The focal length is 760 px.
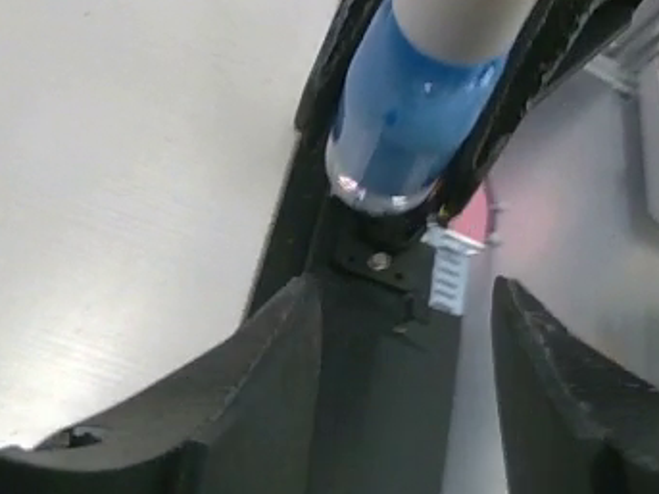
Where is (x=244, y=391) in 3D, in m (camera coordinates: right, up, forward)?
(-0.010, -0.017, 0.092)

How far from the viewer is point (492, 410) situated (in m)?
0.572

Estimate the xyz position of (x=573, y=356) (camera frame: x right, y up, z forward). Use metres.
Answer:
(0.033, -0.015, 0.100)

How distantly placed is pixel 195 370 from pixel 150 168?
471 millimetres

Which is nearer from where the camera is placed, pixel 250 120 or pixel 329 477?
pixel 329 477

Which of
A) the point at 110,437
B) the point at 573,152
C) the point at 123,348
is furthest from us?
the point at 573,152

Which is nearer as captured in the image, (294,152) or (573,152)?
(294,152)

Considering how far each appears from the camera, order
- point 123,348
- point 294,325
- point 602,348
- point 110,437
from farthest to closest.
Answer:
point 602,348 → point 123,348 → point 294,325 → point 110,437

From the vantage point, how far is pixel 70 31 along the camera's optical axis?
22.62 inches

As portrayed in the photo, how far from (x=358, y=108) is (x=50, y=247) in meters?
0.433

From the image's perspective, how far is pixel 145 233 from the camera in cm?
53.1

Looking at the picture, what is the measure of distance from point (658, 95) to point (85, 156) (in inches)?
22.57

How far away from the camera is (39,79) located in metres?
0.548

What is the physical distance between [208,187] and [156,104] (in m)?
0.076

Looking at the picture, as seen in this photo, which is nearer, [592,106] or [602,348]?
[602,348]

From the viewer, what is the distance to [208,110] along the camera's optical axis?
59.2cm

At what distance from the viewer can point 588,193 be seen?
71.8 cm

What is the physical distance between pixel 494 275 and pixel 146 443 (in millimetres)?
574

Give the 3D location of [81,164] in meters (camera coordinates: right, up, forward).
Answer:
(-0.168, 0.057, 0.534)

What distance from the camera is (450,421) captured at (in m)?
0.552

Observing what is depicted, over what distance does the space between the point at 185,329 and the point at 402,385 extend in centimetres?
15.6

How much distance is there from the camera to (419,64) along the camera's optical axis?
0.316 feet

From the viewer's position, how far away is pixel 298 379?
0.402ft
